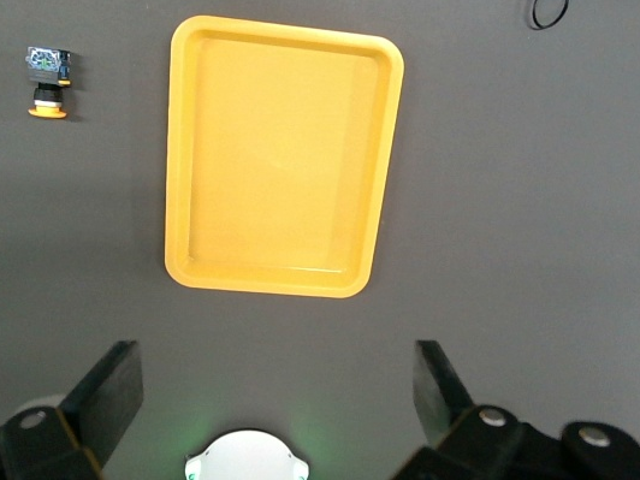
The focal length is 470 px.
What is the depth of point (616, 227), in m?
0.644
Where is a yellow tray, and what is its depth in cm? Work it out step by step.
Location: (280, 116)
Opposite edges: (260, 291), (291, 27)
Span in pixels = sqrt((291 - 260)**2 + (291 - 27)**2) = 266 px
True span ~ 33.1 cm
Distance from the camera = focal length * true span / span in pixels = 470 * 33.1 / 266 = 58.5 cm
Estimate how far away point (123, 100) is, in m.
0.560
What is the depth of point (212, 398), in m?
0.690
